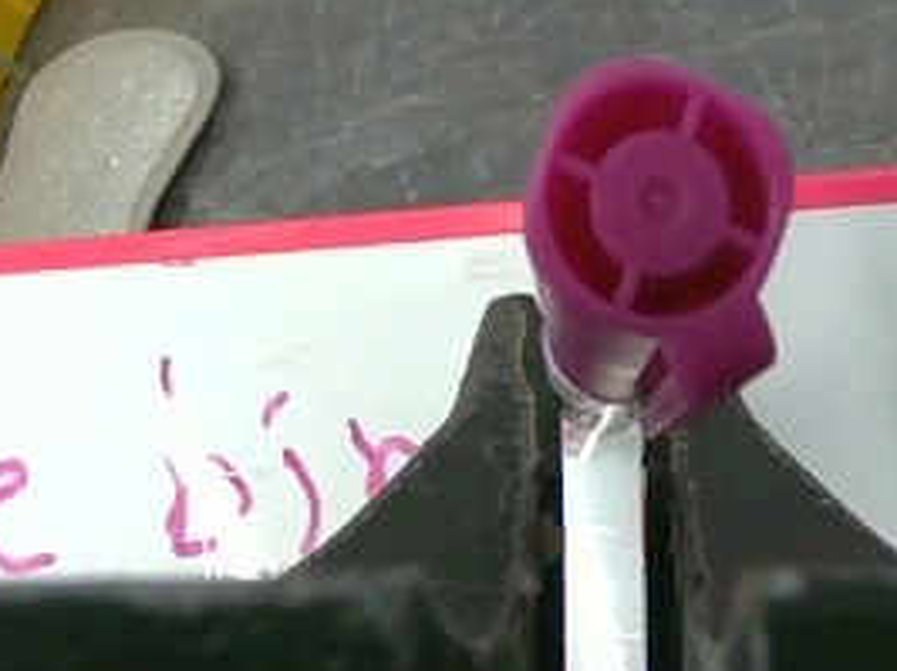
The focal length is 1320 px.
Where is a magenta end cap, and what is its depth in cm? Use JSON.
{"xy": [659, 183], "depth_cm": 6.1}
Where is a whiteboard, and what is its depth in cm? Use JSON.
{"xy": [173, 402], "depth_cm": 24.7}
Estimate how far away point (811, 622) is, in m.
0.033
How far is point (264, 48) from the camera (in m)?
0.528
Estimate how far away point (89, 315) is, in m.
0.252
